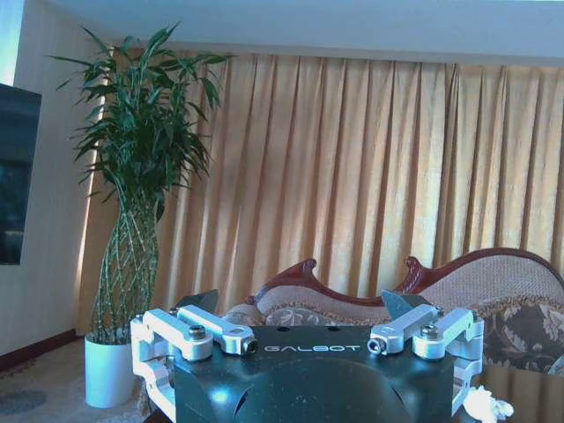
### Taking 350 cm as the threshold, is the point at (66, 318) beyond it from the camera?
No.

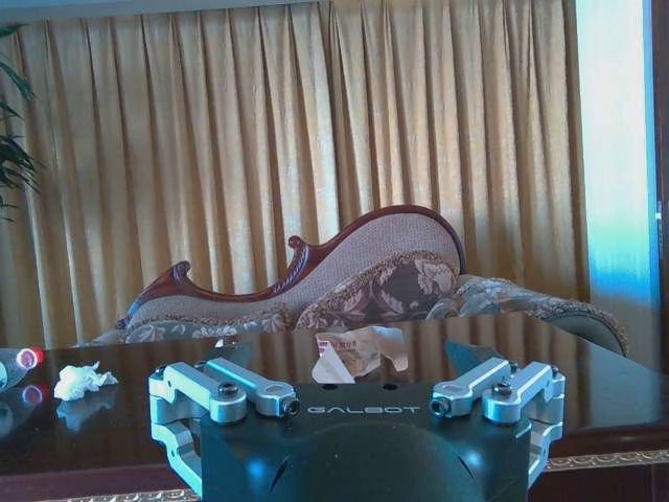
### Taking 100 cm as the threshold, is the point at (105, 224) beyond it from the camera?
Yes.

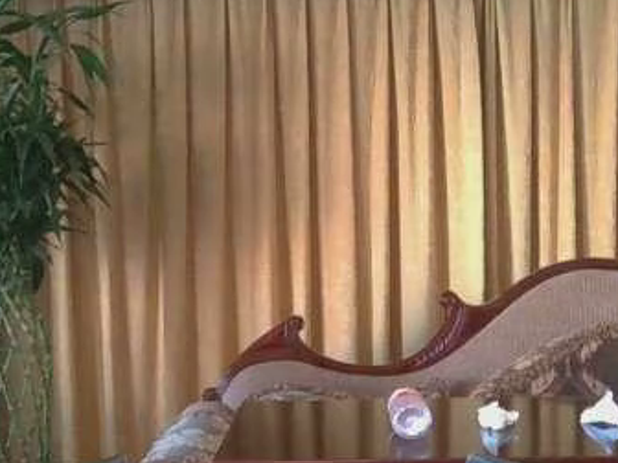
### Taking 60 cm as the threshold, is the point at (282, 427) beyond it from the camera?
Yes.

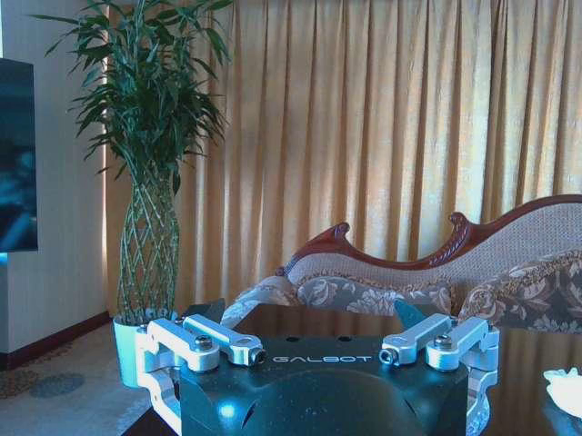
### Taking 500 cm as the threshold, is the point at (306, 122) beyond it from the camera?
No.

